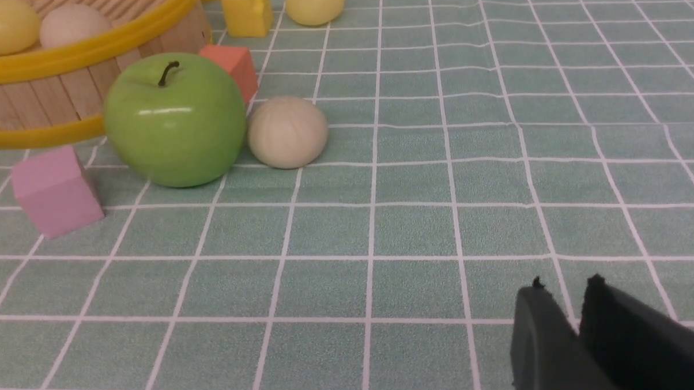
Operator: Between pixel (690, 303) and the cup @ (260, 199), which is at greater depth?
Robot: not in the image
Operator: Please report the distance between the lens and pixel (437, 262). A rough figure will do.
Robot: around 0.28 metres
Operator: Find a cream-white bun and give the pixel.
Robot: (287, 132)
